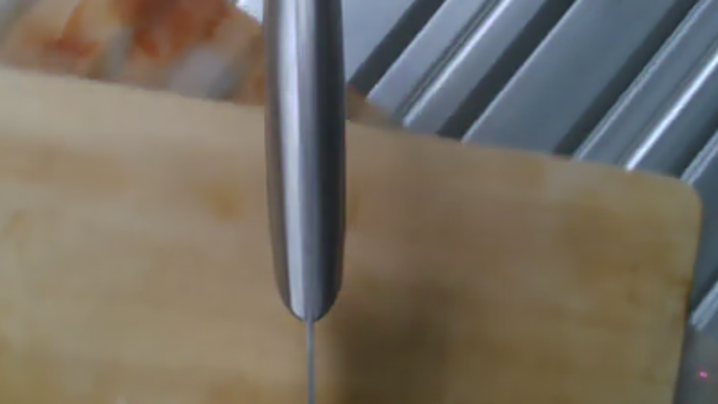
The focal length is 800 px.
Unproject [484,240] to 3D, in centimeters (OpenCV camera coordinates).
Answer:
(4.6, 1.4, 29.9)

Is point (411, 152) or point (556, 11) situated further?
point (556, 11)

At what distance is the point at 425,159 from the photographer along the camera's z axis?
298 millimetres

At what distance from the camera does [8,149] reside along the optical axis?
282mm

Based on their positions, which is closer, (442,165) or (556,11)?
(442,165)

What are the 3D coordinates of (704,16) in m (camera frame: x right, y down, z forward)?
(0.139, -0.074, 0.333)

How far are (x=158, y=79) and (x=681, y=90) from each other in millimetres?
206

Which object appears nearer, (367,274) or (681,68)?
(367,274)

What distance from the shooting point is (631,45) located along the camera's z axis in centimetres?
32.9

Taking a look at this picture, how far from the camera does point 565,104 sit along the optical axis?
1.065ft

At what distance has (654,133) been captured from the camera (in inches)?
12.88

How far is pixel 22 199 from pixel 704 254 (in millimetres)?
261

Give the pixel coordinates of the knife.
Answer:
(304,104)

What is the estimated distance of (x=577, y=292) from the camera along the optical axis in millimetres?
302

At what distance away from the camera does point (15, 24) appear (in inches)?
11.94

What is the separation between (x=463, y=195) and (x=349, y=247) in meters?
0.05

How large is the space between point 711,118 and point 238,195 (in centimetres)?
19.2

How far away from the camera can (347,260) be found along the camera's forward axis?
293 mm
